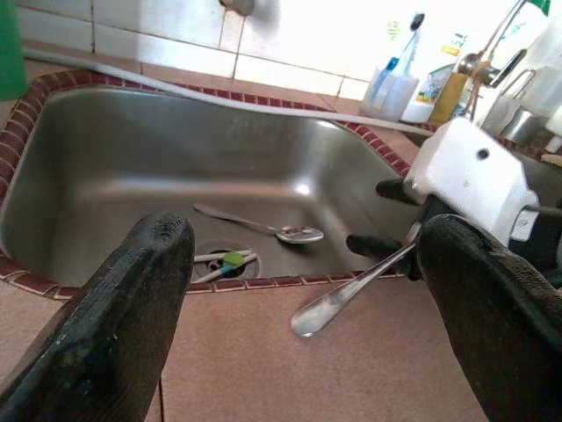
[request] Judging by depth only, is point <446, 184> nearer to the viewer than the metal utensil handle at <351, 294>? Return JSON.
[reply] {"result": true}
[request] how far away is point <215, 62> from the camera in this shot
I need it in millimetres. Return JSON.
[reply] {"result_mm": 506}
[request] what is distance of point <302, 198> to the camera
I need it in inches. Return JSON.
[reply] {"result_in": 22.1}
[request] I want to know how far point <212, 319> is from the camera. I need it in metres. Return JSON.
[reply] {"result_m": 0.188}
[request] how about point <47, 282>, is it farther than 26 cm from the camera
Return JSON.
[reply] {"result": false}
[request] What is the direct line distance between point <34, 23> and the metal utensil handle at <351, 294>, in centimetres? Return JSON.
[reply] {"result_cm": 47.0}
